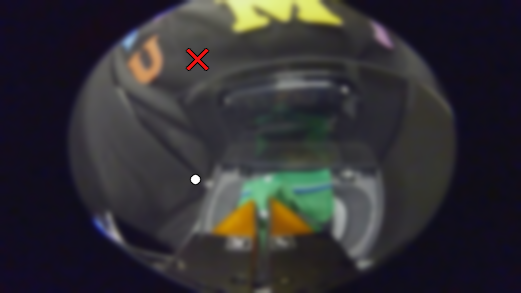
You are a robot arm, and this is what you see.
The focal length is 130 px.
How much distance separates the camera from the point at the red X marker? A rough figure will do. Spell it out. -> thirty-two centimetres
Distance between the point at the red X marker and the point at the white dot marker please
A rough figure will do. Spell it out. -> ninety-four centimetres
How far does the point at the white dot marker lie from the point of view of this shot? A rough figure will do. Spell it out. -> ninety-two centimetres
